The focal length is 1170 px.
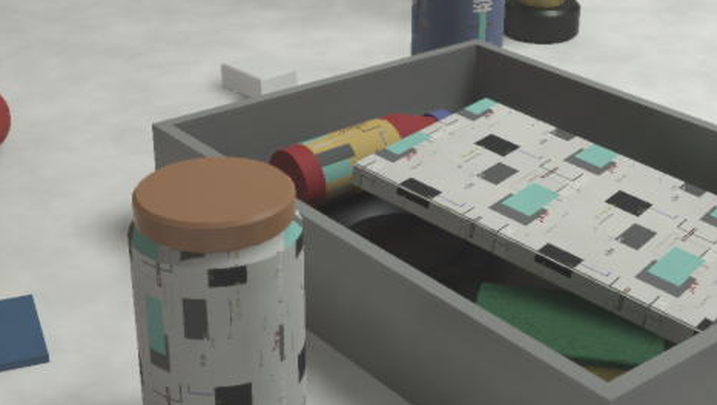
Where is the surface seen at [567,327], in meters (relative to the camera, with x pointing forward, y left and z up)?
(0.639, -0.114, -0.068)

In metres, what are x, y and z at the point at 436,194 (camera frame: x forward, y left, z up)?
(0.700, -0.047, 0.005)

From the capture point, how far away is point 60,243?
0.794 meters

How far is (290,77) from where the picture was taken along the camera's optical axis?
1041 millimetres

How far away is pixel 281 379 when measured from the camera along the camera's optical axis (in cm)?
55.6

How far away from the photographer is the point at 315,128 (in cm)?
86.7

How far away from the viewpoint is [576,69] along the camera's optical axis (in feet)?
3.643

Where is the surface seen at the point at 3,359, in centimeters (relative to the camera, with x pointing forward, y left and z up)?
(65.9, 19.8, -8.8)

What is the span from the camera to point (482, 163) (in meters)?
0.744

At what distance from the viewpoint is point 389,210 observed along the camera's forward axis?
0.820 m

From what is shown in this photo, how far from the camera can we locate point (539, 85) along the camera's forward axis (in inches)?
35.36

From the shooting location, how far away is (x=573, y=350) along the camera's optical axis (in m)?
0.618
